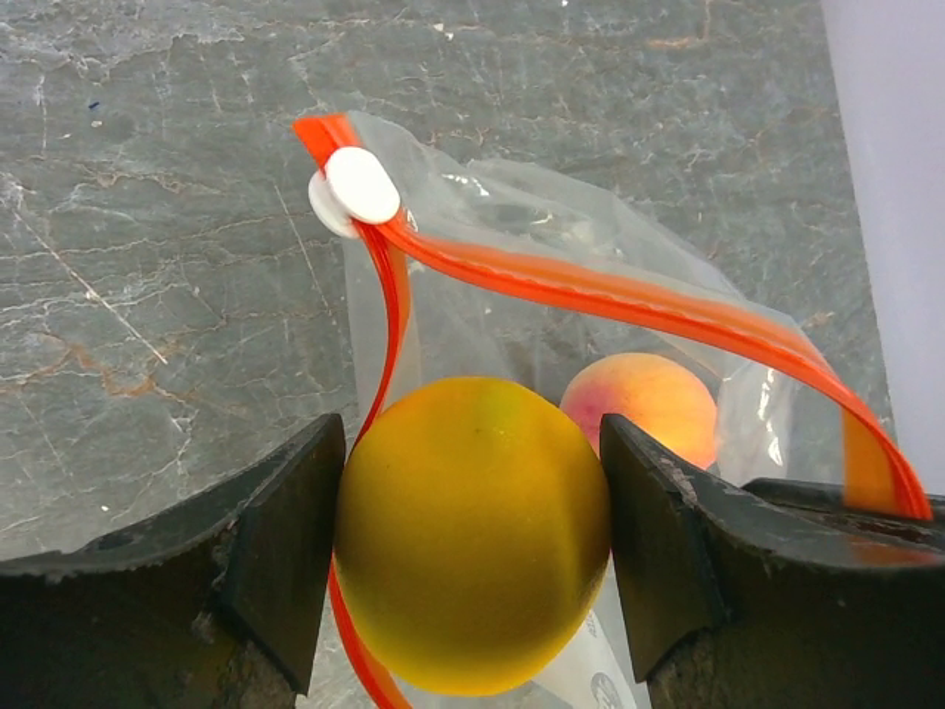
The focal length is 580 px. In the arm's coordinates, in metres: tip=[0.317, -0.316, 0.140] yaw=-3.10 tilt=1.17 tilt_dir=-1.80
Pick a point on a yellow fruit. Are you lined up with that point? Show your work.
Yellow fruit: pixel (473, 532)
Where the gripper would land, going straight down: (472, 427)
Gap right in the image ~ -0.018 m
Gap up in the image ~ -0.022 m
Image right, in the arm's axes = (cos(yaw), sin(yaw)) = (cos(-3.10), sin(-3.10)) = (-0.999, -0.042)
Image up, in the arm's axes = (-sin(yaw), cos(yaw)) = (0.042, -0.999)
Move = gap right * image right + gap up * image up = -0.018 * (-0.999, -0.042) + (-0.022) * (0.042, -0.999) = (0.017, 0.023) m
Target = tip + move = (0.317, -0.316) + (0.017, 0.023) = (0.334, -0.293) m
Distance to move = sqrt(0.017**2 + 0.023**2) = 0.029 m
Lined up (within 0.02 m)? 0.029 >= 0.02, so no
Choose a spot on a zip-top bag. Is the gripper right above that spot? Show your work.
Zip-top bag: pixel (635, 237)
Where the gripper would land, going straight down: (472, 427)
Gap right in the image ~ 0.202 m
Gap up in the image ~ 0.145 m
Image right, in the arm's axes = (cos(yaw), sin(yaw)) = (cos(-3.10), sin(-3.10)) = (-0.999, -0.042)
Image up, in the arm's axes = (-sin(yaw), cos(yaw)) = (0.042, -0.999)
Move = gap right * image right + gap up * image up = 0.202 * (-0.999, -0.042) + 0.145 * (0.042, -0.999) = (-0.196, -0.153) m
Target = tip + move = (0.317, -0.316) + (-0.196, -0.153) = (0.121, -0.469) m
Distance to move = sqrt((-0.196)**2 + (-0.153)**2) = 0.249 m
Lined up (within 0.02 m)? 0.249 >= 0.02, so no
